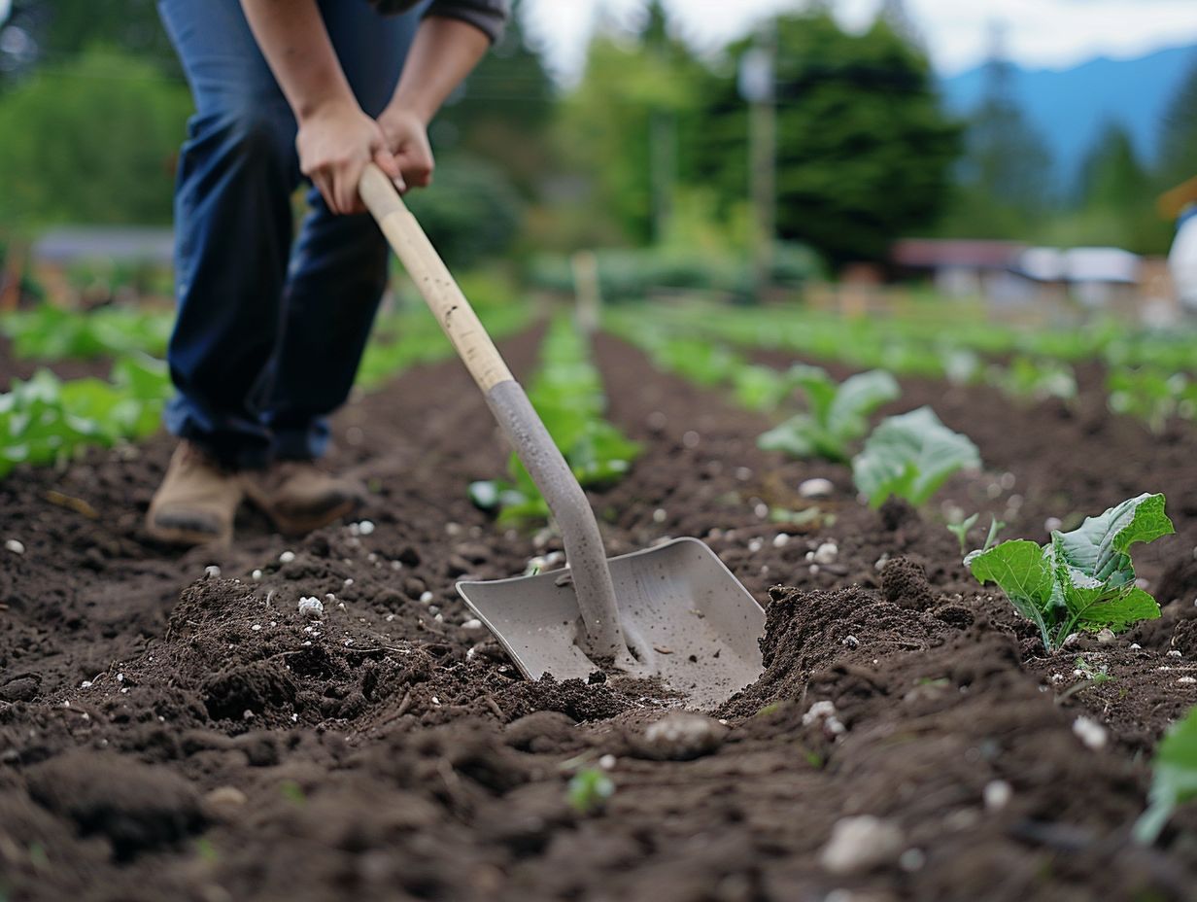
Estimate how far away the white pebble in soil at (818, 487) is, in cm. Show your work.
Endpoints: (798, 490), (833, 486)
Actual span ≈ 10.6 cm
Span in the image = √((833 − 798)² + (490 − 486)²) = 35 px
Focal length ≈ 1060 px
Distance = focal length × actual span ÷ span in the image = 1060 × 10.6 ÷ 35 = 321.0 cm
